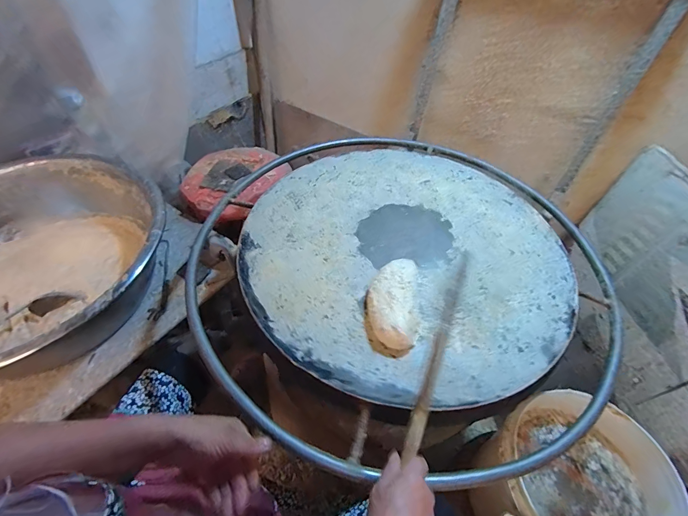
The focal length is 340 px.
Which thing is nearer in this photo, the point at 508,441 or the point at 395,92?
the point at 508,441

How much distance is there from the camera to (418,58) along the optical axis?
98.2 cm

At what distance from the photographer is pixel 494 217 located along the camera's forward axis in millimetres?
742

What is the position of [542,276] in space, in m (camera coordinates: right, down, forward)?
(0.373, 0.035, 0.645)

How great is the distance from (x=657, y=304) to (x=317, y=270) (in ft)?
2.492

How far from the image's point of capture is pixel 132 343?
0.752m

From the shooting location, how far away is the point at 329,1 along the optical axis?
1087mm

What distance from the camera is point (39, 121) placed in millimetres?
900

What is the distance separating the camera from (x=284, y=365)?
882 millimetres

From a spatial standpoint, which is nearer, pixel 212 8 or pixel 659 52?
pixel 659 52

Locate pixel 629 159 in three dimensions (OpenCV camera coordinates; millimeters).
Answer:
(681, -234, 817)

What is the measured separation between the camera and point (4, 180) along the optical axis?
2.818 feet

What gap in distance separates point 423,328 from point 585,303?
0.670 meters

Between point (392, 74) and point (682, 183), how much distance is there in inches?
30.41

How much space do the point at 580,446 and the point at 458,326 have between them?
1.366 ft

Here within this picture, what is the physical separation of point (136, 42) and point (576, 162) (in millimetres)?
1234

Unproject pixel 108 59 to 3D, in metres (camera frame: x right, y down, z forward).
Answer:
(-0.670, -0.565, 0.976)

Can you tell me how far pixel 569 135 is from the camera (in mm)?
858

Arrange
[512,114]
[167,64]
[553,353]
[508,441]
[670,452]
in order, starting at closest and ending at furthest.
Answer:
[553,353]
[508,441]
[670,452]
[512,114]
[167,64]

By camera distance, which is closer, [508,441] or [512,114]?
[508,441]

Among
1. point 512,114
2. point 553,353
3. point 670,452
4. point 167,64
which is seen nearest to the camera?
point 553,353

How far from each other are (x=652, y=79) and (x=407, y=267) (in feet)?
2.256

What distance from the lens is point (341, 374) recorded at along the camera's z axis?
1.649 ft
